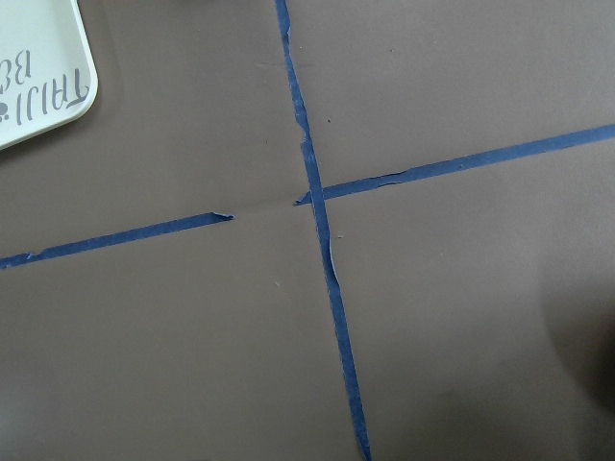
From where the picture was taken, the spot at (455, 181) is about 0.346 metres away.
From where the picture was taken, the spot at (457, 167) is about 0.346 metres away.
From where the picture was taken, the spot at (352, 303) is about 0.357 metres away.
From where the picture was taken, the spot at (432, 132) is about 0.350 metres away.
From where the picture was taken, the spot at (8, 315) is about 0.412 metres away.
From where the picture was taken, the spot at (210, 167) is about 0.382 metres away.
